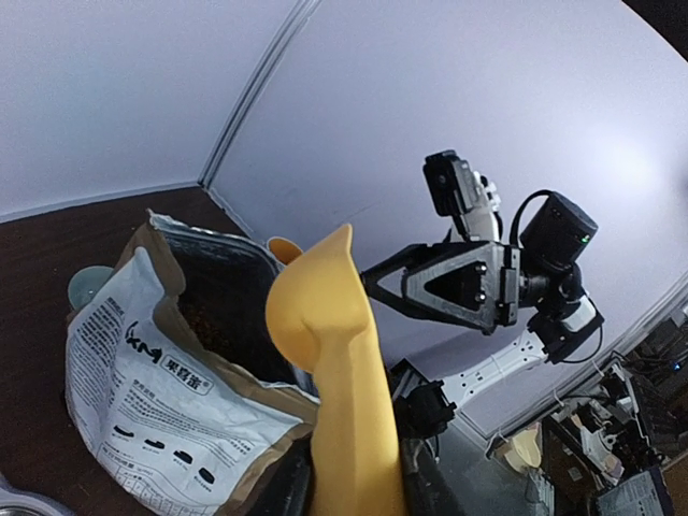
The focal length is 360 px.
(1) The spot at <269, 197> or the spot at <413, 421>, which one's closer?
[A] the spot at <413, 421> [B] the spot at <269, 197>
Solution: [A] the spot at <413, 421>
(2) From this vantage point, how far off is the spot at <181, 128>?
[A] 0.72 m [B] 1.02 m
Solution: [A] 0.72 m
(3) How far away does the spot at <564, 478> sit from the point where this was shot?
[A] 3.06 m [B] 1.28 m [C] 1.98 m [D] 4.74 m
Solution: [C] 1.98 m
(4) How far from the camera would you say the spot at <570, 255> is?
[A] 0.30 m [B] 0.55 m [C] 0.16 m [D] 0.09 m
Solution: [A] 0.30 m
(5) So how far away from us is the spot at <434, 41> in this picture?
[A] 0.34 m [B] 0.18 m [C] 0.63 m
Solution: [C] 0.63 m
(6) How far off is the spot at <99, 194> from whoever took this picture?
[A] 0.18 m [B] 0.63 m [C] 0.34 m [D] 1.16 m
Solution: [B] 0.63 m
